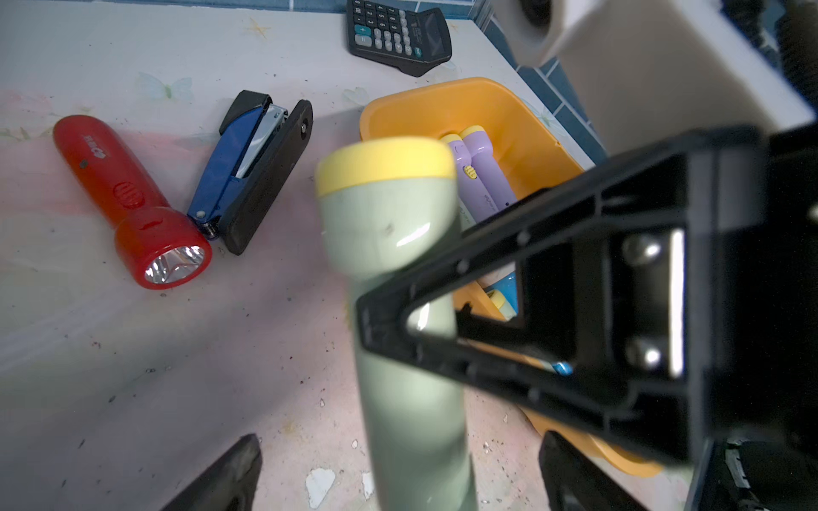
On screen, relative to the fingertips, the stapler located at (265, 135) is higher.
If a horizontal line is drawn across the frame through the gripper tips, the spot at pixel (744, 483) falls below it.
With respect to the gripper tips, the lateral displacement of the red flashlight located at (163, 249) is 14.4 cm left.
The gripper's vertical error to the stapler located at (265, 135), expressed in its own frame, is 7.5 cm up.
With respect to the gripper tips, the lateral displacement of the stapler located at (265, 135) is 11.8 cm left.
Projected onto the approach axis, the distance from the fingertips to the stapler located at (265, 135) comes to 21.4 cm.
